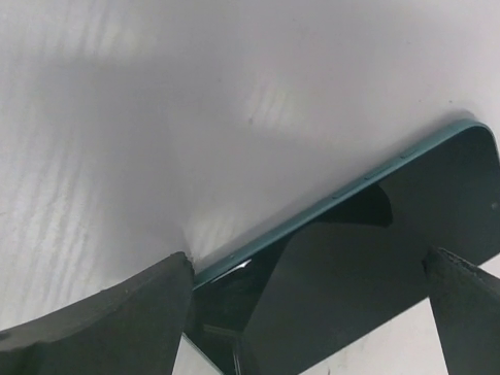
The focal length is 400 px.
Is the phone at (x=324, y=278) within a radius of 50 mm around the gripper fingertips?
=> Yes
